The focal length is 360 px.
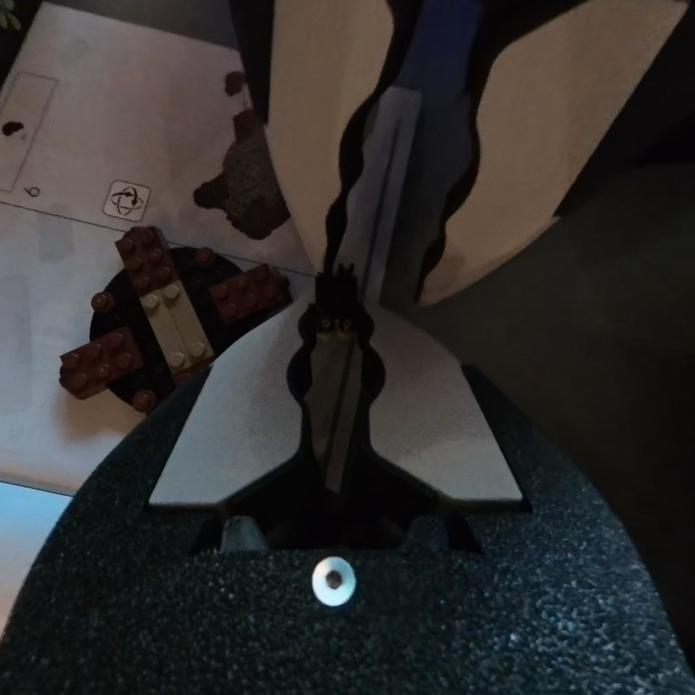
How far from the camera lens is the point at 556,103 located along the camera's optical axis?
70mm

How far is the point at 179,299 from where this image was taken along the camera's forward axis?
0.432ft

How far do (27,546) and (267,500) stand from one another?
0.368ft

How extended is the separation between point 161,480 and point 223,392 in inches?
0.95

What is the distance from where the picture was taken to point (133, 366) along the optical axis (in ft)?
0.417

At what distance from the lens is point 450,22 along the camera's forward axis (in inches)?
6.68

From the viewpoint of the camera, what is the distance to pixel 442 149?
16.1 cm

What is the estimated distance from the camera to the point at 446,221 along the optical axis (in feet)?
0.318

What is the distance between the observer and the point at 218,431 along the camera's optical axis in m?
0.077

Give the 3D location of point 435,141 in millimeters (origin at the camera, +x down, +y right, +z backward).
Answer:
(-94, 39, -162)

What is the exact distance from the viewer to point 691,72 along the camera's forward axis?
0.062 meters

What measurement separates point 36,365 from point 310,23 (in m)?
0.146

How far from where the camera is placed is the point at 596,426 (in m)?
0.153

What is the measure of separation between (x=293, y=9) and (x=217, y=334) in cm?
9.9

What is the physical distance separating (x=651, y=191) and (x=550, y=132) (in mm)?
139

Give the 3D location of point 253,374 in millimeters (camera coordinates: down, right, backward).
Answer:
(6, -25, -92)

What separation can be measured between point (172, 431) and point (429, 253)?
0.289 feet

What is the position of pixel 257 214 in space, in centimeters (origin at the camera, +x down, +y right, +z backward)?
(-5.7, -3.9, -14.9)
